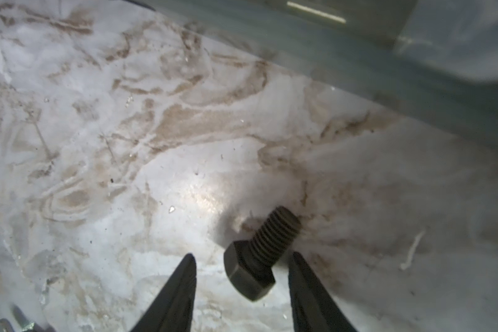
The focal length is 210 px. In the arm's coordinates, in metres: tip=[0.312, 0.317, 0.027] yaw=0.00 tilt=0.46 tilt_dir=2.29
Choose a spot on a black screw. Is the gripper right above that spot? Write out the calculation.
Black screw: pixel (258, 250)
Spot straight below the gripper: (243, 264)
Error right in the image ≈ 0.008 m
Error up in the image ≈ 0.011 m
Image right, in the arm's axes = (cos(yaw), sin(yaw)) = (cos(0.00), sin(0.00)) = (1.000, 0.000)
Image up, in the arm's axes = (-sin(yaw), cos(yaw)) = (0.000, 1.000)
Move = error right × image right + error up × image up = 0.008 × (1.000, 0.000) + 0.011 × (0.000, 1.000) = (0.008, 0.011) m
Goal = tip + move = (0.312, 0.317) + (0.008, 0.011) = (0.320, 0.328) m
Distance to move = √(0.008² + 0.011²) = 0.014 m
Lined up (within 0.02 m)? 0.014 < 0.02, so yes
